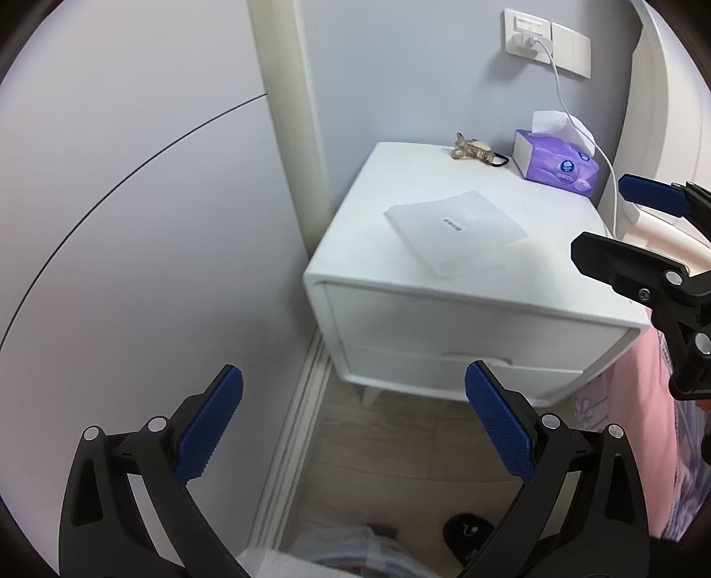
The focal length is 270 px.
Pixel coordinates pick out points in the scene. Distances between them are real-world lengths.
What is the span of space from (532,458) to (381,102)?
0.499 meters

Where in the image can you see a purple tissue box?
(555, 162)

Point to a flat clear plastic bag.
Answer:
(455,229)

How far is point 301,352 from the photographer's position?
617 mm

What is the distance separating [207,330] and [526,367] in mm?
400

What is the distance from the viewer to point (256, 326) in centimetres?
41.6

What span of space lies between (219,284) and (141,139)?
8.00 inches

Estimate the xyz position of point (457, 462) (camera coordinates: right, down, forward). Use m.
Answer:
(0.249, 0.416, 0.533)

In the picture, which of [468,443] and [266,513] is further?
[468,443]

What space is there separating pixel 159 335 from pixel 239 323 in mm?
147

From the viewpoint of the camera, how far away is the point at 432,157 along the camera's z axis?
38.7 cm

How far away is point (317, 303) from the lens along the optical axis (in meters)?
0.280

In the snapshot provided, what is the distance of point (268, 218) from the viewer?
0.413m

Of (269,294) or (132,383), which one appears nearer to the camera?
(132,383)

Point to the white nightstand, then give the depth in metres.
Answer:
[484, 311], 0.220 metres

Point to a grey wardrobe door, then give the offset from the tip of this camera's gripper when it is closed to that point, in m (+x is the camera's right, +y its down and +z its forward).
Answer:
[133, 222], offset (-0.196, -0.095, 0.050)

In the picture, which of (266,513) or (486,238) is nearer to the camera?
(486,238)

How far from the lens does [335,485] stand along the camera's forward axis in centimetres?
53.2

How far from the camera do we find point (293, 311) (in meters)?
0.551

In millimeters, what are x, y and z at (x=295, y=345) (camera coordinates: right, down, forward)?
(-126, 120, 581)

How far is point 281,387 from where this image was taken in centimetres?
52.2
